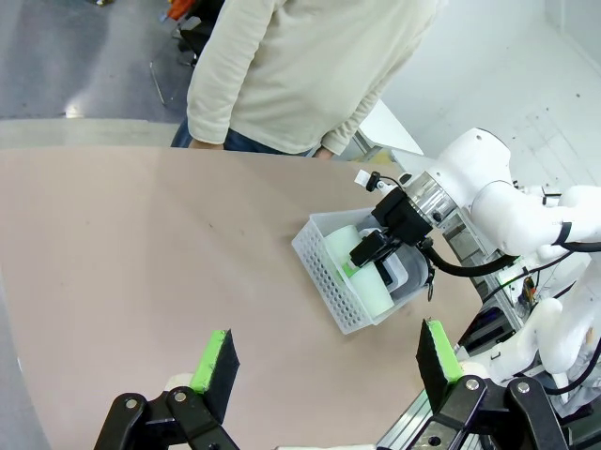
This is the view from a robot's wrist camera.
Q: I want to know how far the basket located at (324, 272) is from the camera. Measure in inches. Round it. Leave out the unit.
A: 23
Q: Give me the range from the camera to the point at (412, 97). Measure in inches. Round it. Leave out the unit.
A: 105
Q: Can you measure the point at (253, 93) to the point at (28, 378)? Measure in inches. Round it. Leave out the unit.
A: 25
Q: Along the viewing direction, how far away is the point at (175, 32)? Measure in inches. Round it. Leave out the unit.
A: 102
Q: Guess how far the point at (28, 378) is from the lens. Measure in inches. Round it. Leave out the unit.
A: 10
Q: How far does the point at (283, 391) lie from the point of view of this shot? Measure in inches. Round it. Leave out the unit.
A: 17
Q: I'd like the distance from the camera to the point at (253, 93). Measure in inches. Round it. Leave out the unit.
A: 26
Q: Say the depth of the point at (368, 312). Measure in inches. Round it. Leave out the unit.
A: 21
